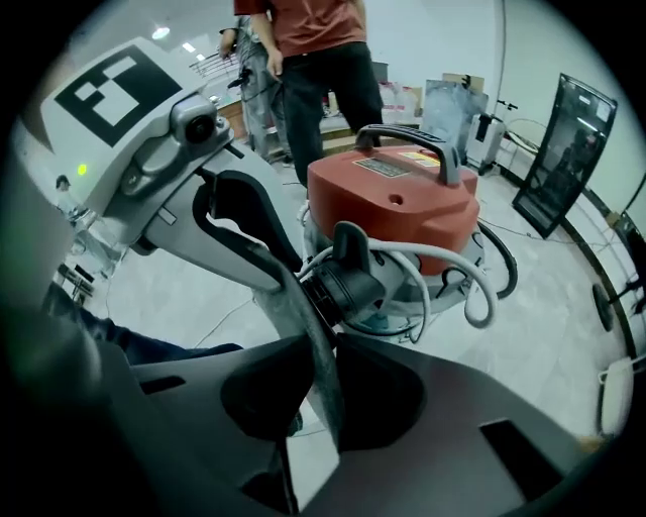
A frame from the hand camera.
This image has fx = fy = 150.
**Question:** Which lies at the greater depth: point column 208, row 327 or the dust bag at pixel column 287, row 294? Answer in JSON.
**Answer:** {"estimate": "point column 208, row 327"}

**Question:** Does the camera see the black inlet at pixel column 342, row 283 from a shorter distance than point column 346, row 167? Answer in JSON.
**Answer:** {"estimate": true}

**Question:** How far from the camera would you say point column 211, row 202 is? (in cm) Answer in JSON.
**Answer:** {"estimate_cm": 10.7}

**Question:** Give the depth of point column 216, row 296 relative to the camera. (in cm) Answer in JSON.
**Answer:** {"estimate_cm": 61.1}

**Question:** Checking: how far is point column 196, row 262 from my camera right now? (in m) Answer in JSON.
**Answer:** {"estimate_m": 0.078}

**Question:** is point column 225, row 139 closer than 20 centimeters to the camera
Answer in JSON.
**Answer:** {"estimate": true}

